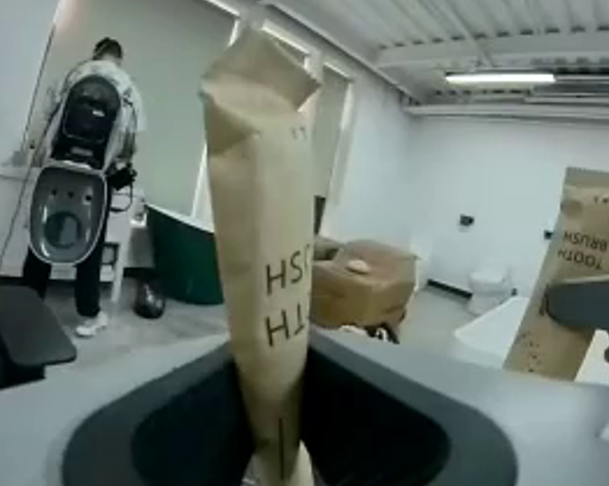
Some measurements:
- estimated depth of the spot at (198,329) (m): 2.28
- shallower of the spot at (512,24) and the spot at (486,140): spot at (512,24)
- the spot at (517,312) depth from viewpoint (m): 2.08
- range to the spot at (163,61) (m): 2.57
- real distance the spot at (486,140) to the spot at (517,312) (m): 3.19
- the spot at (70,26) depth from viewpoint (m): 1.95
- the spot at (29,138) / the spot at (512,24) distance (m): 4.23
